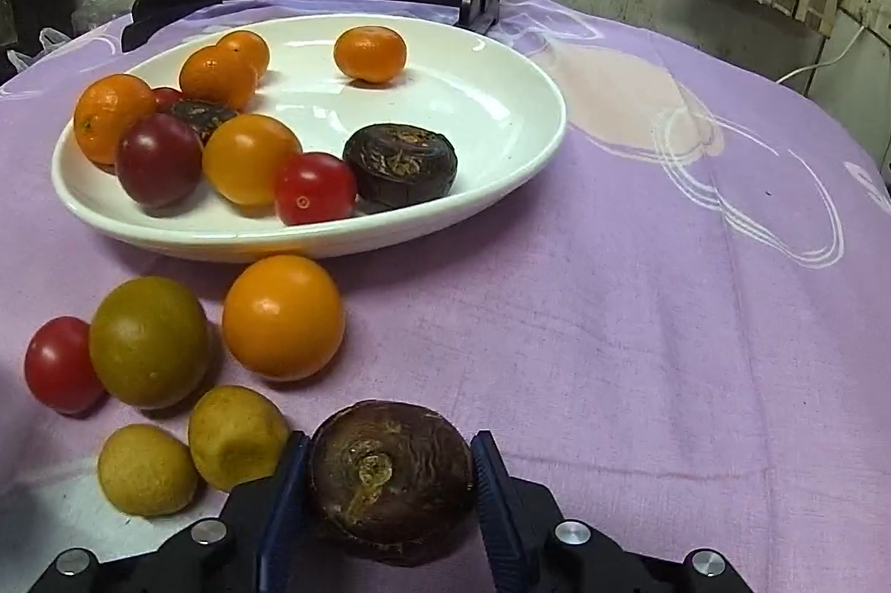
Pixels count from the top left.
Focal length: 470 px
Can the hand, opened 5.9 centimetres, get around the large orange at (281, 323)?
yes
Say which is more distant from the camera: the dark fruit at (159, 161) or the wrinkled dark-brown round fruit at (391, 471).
dark fruit
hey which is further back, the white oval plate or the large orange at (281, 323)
white oval plate
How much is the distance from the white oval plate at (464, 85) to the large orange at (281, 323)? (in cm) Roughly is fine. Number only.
21
